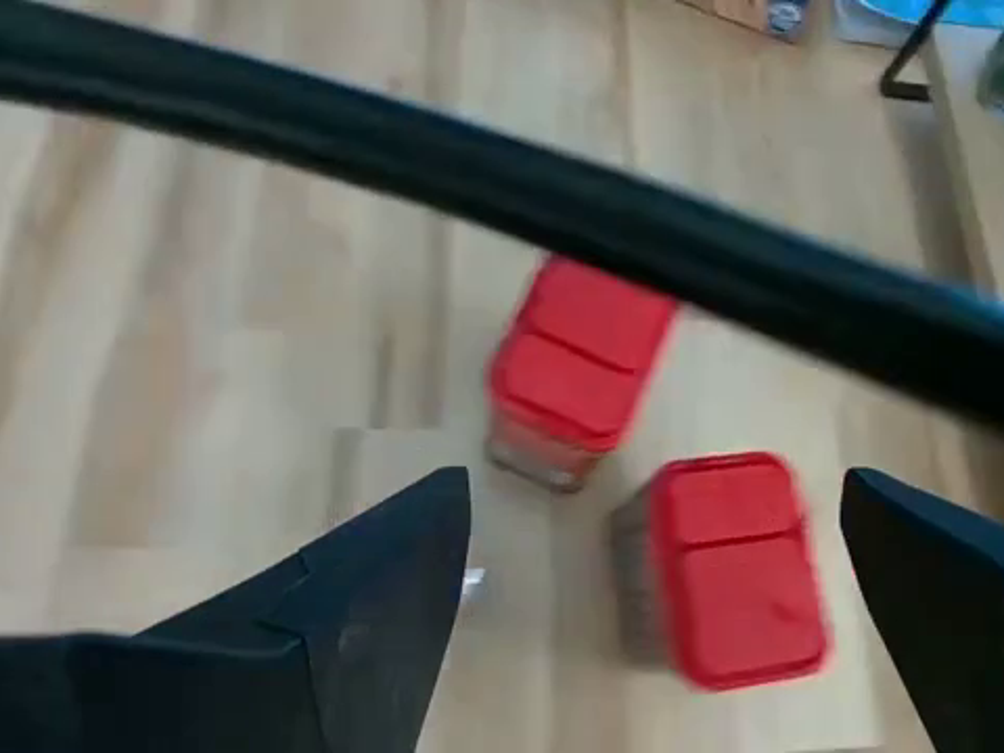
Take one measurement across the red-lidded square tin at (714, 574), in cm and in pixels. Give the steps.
Real size ≈ 6.4 cm
Edges: (695, 460), (733, 687)
Size in pixels = √((733 - 695)² + (687 - 460)²) = 230 px
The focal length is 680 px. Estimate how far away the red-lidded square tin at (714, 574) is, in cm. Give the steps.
Depth = focal length · real size / size in pixels = 680 · 6.4 / 230 = 18.9 cm
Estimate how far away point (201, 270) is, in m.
0.28
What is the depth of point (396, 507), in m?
0.09
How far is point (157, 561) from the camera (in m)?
0.24
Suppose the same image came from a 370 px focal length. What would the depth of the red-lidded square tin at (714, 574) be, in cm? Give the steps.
Depth = focal length · real size / size in pixels = 370 · 6.4 / 230 = 10.3 cm
